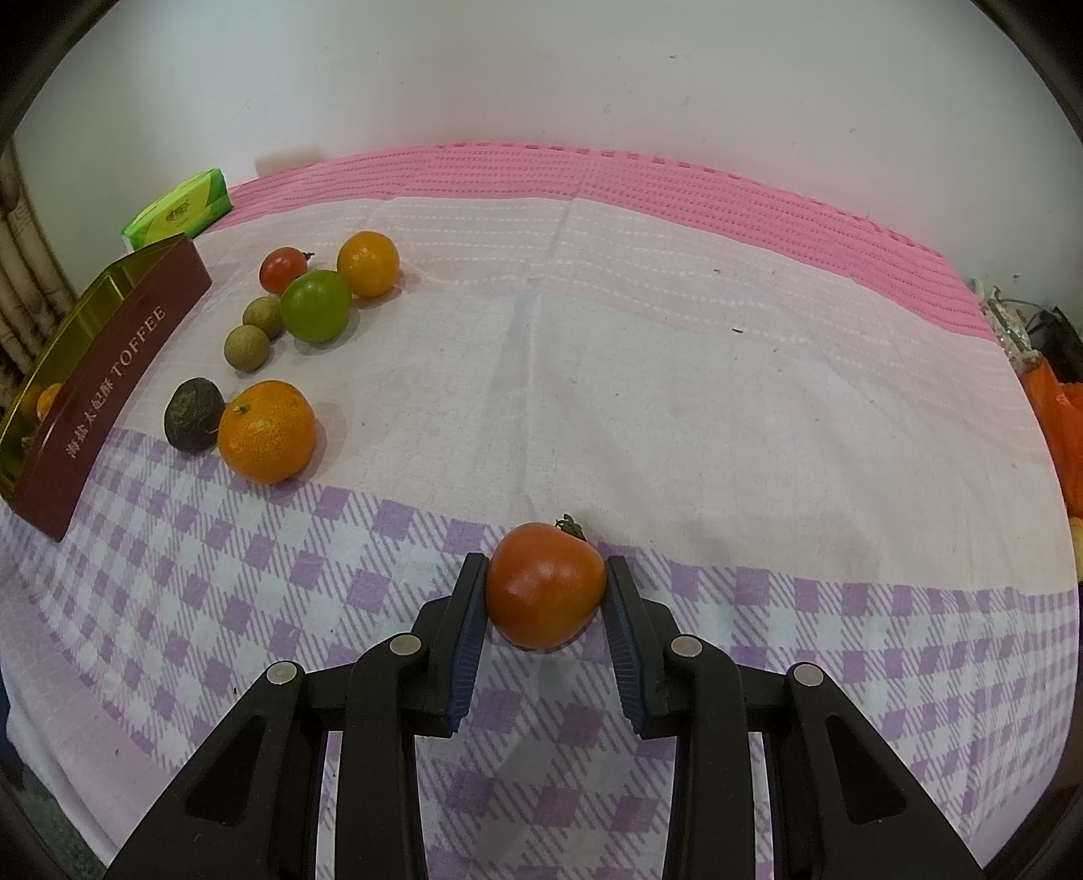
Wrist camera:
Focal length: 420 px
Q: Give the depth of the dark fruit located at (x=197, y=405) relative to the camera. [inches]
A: 5.5 in
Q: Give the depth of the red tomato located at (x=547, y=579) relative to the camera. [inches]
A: 4.0 in
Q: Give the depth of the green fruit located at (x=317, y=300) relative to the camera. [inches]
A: 6.4 in
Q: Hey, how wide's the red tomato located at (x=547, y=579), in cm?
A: 3.0 cm
